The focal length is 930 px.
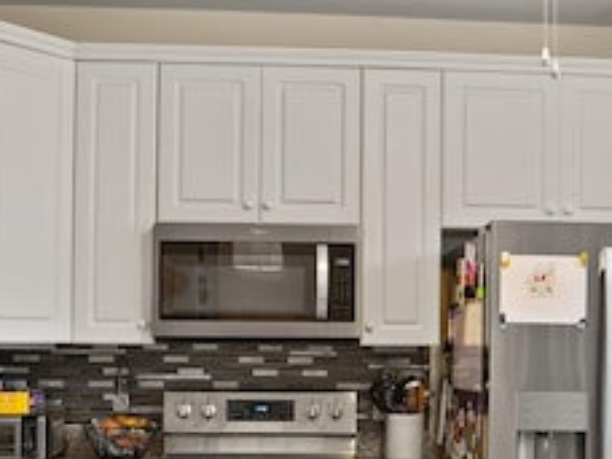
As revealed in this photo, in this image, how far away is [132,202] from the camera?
3335 millimetres

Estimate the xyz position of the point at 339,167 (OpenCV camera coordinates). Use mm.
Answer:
(125, -210, 3371)

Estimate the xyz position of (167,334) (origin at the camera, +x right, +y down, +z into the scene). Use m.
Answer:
(-0.48, 0.37, 3.22)

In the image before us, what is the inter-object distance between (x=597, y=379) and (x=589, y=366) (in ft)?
0.16

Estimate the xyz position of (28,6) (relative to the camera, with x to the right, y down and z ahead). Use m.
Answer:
(-1.06, -0.83, 3.76)

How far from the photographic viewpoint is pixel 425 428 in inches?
138

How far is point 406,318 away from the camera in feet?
10.9

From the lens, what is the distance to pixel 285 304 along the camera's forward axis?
3.24m

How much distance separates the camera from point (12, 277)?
319 cm

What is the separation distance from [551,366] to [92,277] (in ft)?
5.26

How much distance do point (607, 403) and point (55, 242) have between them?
1.92 m

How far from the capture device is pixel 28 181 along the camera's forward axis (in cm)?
325

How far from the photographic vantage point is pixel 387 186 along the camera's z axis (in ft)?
11.0

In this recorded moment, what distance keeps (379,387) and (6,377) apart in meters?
1.41

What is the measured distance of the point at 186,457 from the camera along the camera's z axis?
330 cm

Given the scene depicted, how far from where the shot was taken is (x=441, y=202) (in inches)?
133

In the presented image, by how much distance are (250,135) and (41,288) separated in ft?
2.96

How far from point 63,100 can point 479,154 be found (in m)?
1.48
